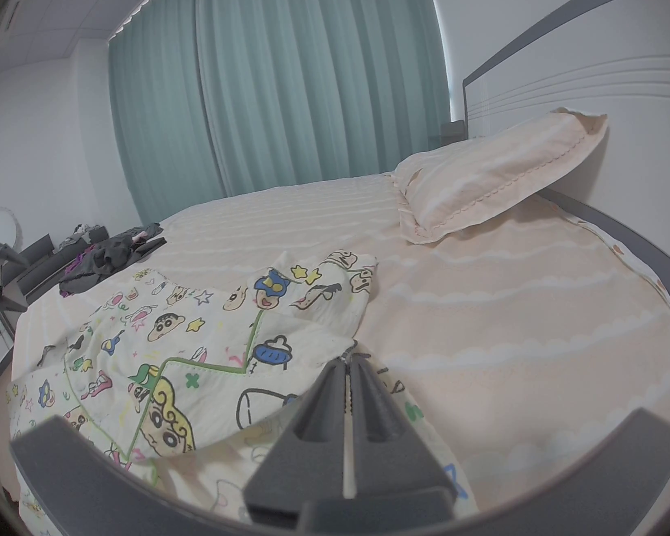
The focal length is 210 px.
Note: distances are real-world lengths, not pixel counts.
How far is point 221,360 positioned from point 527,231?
427 mm

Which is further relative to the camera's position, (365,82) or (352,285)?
(365,82)

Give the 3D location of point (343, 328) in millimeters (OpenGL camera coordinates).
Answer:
(6, -49, -165)

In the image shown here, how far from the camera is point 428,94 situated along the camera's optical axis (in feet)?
3.303

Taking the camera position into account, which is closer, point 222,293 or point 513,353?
point 513,353

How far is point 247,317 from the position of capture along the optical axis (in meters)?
0.190

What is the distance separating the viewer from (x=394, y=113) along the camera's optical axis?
112.3 centimetres

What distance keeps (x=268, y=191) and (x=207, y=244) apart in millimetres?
787

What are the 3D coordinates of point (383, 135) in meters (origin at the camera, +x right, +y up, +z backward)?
(0.316, 0.871, -1.208)

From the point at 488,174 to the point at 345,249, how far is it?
26.3 cm

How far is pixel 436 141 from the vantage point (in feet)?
3.832

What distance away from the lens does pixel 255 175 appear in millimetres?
1484

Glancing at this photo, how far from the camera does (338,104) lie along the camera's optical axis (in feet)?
3.675

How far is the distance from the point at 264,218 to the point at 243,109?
4.184 feet

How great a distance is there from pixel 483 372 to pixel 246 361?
167mm

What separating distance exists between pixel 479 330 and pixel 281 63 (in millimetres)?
1722

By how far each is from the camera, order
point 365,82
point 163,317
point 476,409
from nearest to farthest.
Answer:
point 476,409 → point 163,317 → point 365,82

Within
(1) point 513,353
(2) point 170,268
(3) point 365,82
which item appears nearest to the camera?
(1) point 513,353

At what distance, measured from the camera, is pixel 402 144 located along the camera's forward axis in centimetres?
123.5

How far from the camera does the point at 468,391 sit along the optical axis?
0.115m

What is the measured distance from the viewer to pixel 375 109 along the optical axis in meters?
1.121

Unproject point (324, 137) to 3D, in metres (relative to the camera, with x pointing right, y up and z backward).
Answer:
(-0.075, 0.873, -1.261)

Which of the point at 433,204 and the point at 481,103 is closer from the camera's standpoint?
the point at 433,204
